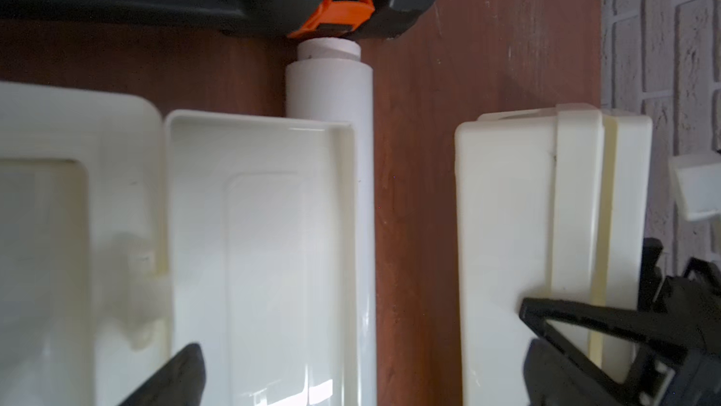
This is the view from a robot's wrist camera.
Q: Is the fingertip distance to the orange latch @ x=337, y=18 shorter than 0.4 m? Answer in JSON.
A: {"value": true}
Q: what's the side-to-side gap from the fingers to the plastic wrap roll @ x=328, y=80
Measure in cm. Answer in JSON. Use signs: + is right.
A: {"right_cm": -2.3}
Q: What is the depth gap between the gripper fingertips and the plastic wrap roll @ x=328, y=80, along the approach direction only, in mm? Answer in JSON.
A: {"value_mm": 120}
